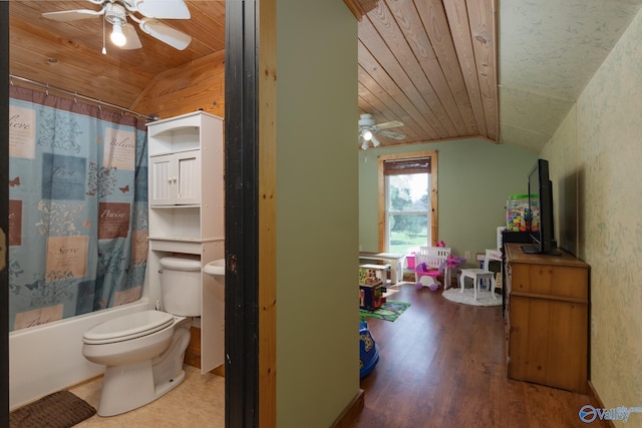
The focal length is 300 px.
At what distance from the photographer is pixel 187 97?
2.44 m

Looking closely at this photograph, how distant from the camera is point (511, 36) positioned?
1.73 m

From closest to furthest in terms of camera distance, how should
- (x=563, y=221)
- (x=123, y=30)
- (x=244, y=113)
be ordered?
(x=244, y=113) < (x=123, y=30) < (x=563, y=221)

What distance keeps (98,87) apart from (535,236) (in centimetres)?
431

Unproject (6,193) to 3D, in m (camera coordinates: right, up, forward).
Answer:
(-0.50, 0.03, 0.48)

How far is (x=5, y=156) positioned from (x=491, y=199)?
5026 millimetres

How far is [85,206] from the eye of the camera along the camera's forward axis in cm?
217

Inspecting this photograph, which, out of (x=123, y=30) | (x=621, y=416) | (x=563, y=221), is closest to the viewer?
(x=621, y=416)

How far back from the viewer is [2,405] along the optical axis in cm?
47

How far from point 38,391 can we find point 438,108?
417 cm

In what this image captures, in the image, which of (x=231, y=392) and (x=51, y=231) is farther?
(x=51, y=231)

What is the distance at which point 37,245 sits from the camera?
1.97m

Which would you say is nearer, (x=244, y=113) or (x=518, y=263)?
(x=244, y=113)

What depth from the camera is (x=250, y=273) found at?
3.41 ft

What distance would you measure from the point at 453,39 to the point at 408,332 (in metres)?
2.48

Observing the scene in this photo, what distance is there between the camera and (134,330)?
1812 mm

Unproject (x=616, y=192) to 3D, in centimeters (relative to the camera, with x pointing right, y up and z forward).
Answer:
(143, 10, 146)

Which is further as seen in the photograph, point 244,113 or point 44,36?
point 44,36

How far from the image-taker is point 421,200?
5109 mm

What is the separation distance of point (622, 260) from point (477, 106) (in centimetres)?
227

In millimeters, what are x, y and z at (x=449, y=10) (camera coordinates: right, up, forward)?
(719, 1136, 1679)

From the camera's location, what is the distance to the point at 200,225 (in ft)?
7.53

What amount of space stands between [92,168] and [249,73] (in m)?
1.86
